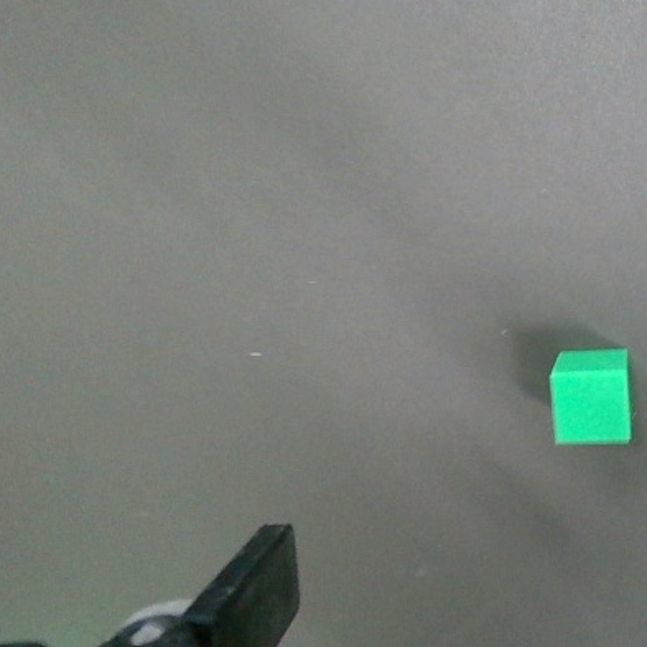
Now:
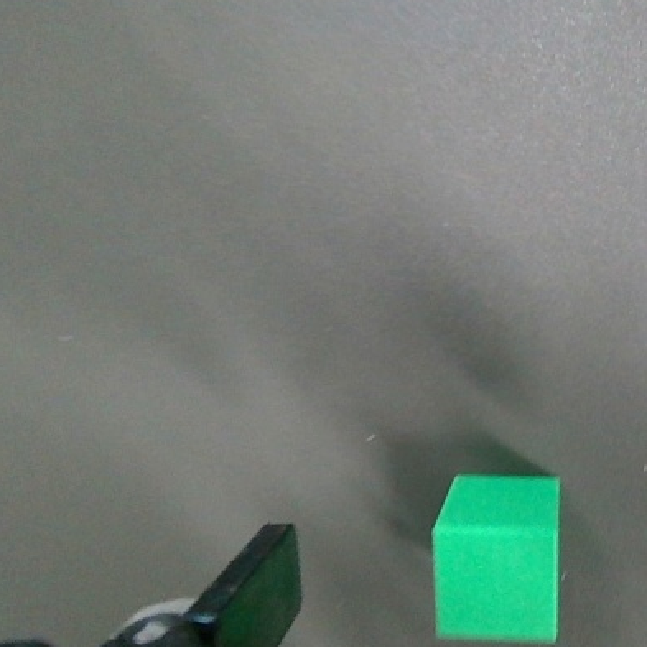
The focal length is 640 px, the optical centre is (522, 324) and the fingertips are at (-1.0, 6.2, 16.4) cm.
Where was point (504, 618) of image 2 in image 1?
[596, 427]
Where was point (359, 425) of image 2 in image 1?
[495, 324]
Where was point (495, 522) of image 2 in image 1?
[586, 370]
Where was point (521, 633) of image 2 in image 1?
[607, 437]
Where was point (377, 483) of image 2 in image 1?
[507, 359]
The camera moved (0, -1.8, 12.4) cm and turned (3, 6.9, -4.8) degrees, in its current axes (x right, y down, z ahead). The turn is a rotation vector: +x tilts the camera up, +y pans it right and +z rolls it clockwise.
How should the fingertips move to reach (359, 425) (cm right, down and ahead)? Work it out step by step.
Same point in image 1: (495, 324)
Lens distortion: small
With the camera's turn undone = (495, 324) rotated by (-3, -6.9, 4.8) degrees = (416, 352)
Parallax in y = 352 - 425 = -73 px
Pixels from centre = 352 - 324 = 28 px
Depth = (focal length × move down - pixels from centre × move ahead) / parallax = (640 × (-1.8) - 28 × 12.4) / (-73) = (-1152 - 347.2) / (-73) = -1499.2 / (-73) = 20.5 cm
Right of the camera = (x - centre x) × depth / focal length = (359 - 522) × 20.5 / 640 = -5.2 cm
Down from the camera = (y - centre y) × depth / focal length = (425 - 324) × 20.5 / 640 = 3.2 cm
From the fingertips = (right, down, depth) - fingertips = (-5.2, 3.2, 20.5) - (-1.0, 6.2, 16.4) = (-4.2, -3.0, 4.1) cm
If I closed now, would that point be between the fingertips? no
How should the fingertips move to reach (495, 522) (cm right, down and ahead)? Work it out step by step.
Same point in image 1: (586, 370)
Lens distortion: small
With the camera's turn undone = (586, 370) rotated by (-3, -6.9, 4.8) degrees = (503, 406)
Parallax in y = 406 - 522 = -116 px
Pixels from centre = 406 - 324 = 82 px
Depth = (focal length × move down - pixels from centre × move ahead) / parallax = (640 × (-1.8) - 82 × 12.4) / (-116) = (-1152 - 1016.8) / (-116) = -2168.8 / (-116) = 18.7 cm
Right of the camera = (x - centre x) × depth / focal length = (495 - 522) × 18.7 / 640 = -0.8 cm
Down from the camera = (y - centre y) × depth / focal length = (522 - 324) × 18.7 / 640 = 5.8 cm
From the fingertips = (right, down, depth) - fingertips = (-0.8, 5.8, 18.7) - (-1.0, 6.2, 16.4) = (0.2, -0.4, 2.3) cm
If I closed now, would that point be between the fingertips? no
